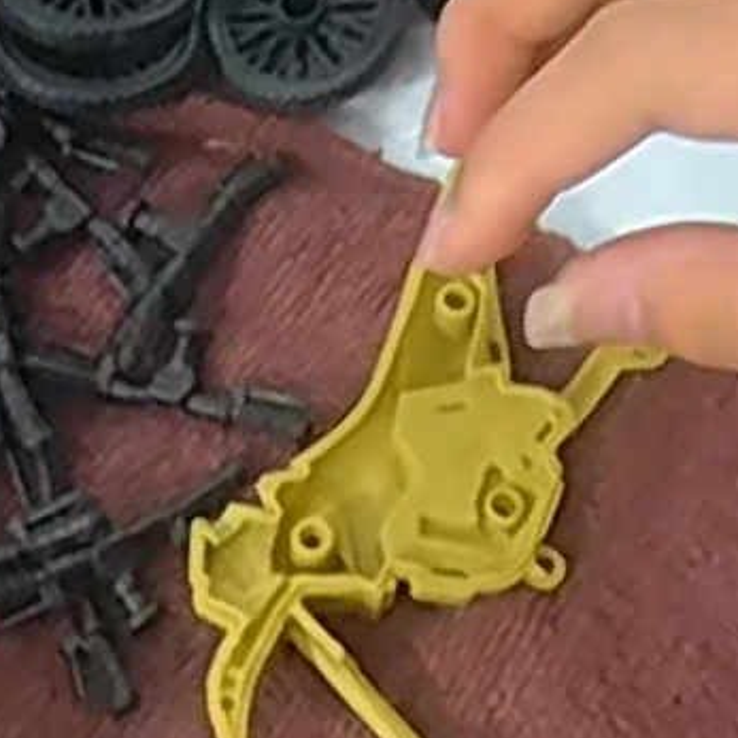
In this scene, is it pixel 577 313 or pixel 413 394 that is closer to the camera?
pixel 577 313

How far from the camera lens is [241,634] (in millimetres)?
240

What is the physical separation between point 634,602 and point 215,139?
0.367ft

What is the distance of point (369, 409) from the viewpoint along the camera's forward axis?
10.17 inches

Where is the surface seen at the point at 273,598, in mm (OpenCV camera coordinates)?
(-14, 35, 243)

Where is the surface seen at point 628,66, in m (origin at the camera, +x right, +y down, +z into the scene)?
(0.033, -0.038, 0.199)

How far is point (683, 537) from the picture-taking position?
258 mm

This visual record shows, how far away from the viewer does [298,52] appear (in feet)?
0.95

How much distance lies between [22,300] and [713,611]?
12.7 centimetres

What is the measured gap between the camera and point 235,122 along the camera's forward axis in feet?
0.95

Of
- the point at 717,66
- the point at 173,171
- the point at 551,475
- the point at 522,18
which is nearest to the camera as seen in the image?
the point at 717,66

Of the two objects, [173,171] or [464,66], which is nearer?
[464,66]

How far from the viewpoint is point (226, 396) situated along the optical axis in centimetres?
26.2

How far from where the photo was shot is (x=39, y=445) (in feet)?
0.84

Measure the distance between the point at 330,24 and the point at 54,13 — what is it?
0.05 m

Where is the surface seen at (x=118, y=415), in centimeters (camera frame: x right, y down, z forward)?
(-4.2, 0.8, 26.6)

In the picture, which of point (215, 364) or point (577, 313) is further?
point (215, 364)

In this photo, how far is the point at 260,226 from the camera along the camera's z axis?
0.28m

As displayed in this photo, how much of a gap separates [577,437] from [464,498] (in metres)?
0.02

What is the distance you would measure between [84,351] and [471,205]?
8.2cm

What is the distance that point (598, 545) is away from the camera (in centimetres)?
25.5

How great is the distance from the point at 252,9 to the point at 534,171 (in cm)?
10.3

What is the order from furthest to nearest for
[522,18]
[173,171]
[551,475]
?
1. [173,171]
2. [551,475]
3. [522,18]
